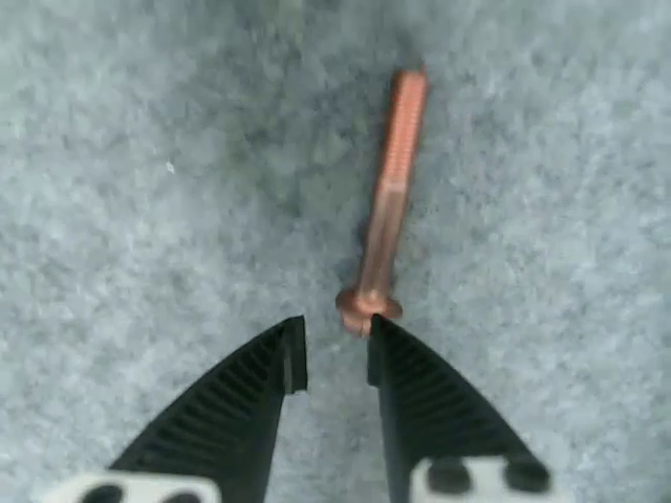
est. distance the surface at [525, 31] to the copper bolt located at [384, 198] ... 5.6 centimeters
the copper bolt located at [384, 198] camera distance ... 13.2 centimeters
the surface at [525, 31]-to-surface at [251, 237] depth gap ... 2.2 centimeters
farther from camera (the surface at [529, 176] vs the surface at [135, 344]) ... the surface at [135, 344]
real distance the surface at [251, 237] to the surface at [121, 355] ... 6.4 centimeters
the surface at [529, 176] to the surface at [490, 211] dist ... 1.5 centimeters
